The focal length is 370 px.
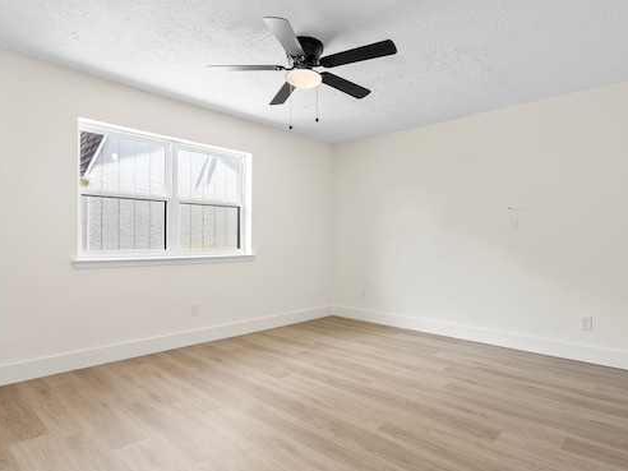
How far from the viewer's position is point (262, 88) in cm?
341

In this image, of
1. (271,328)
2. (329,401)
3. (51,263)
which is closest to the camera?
(329,401)

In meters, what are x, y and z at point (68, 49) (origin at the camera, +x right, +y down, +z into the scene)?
(-1.81, -1.37, 2.73)

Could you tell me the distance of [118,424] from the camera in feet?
7.04

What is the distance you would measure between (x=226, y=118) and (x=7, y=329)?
2818mm

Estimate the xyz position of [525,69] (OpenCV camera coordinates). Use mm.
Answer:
(1708, -1339, 2991)

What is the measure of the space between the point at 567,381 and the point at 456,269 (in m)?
1.55

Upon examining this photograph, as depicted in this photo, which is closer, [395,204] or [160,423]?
[160,423]

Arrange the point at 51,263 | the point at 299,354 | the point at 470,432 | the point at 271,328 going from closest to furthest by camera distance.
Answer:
the point at 470,432 → the point at 51,263 → the point at 299,354 → the point at 271,328

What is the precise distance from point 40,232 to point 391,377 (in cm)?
303

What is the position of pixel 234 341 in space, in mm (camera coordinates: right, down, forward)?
(-864, 1151, 3963)

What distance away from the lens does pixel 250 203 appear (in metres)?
4.45

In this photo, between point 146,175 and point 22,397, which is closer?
point 22,397

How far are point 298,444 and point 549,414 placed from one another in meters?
1.62

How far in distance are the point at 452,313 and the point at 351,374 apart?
176 centimetres

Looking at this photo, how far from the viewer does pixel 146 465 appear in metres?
1.76

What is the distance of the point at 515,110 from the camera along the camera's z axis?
3.79 meters

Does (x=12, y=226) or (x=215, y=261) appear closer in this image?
(x=12, y=226)

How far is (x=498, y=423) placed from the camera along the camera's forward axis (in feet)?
7.21

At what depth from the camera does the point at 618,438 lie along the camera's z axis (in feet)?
6.62

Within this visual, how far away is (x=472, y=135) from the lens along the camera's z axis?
408 cm

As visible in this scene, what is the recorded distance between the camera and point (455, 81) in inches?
127

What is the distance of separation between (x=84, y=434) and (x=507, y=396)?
8.88 ft
